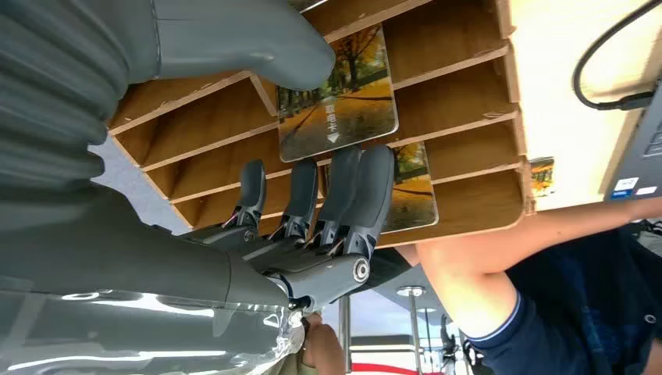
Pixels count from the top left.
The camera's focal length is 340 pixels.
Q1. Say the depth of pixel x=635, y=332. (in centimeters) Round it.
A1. approx. 53 centimeters

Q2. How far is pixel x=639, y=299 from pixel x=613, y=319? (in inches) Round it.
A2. approx. 2 inches

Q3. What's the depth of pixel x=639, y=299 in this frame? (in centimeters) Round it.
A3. approx. 55 centimeters

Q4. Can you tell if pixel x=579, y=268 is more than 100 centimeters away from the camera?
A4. nope

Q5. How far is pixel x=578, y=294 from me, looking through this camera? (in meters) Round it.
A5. approx. 0.58 meters

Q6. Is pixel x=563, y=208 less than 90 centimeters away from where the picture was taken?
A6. yep

